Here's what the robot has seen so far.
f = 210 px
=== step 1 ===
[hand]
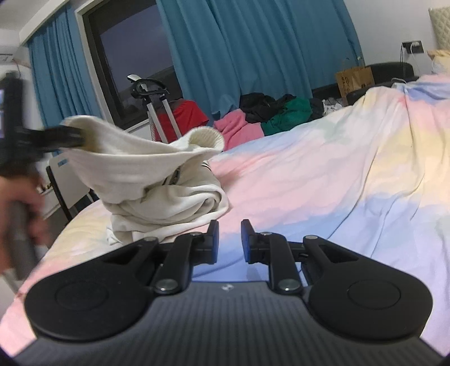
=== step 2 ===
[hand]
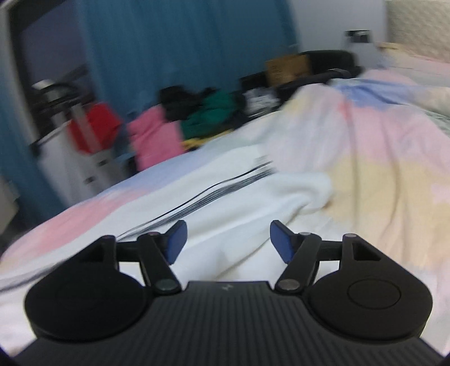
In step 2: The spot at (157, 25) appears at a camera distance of 1.15 metres.
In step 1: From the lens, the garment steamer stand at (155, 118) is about 1.13 metres away.
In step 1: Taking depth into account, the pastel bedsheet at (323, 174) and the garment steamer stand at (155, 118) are 1.04 metres apart.
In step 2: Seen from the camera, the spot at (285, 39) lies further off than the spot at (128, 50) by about 0.32 metres.
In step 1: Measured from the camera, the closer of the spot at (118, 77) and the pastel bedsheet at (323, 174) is the pastel bedsheet at (323, 174).
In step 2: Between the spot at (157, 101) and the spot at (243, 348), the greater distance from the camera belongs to the spot at (157, 101).
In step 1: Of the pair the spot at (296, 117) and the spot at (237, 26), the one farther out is the spot at (237, 26).
